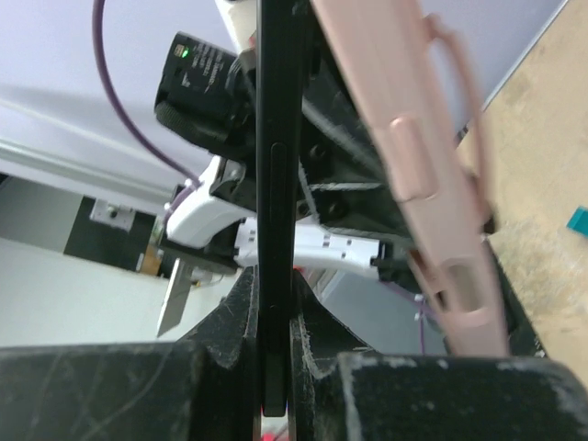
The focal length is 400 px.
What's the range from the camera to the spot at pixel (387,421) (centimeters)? 3.1 centimeters.
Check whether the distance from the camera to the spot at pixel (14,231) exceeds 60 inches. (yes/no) Yes.
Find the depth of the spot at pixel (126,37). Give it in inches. 26.6 inches.
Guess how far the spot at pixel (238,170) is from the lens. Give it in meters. 0.323 meters.
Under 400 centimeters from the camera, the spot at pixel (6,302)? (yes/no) Yes.
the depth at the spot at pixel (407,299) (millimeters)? 674 millimeters.
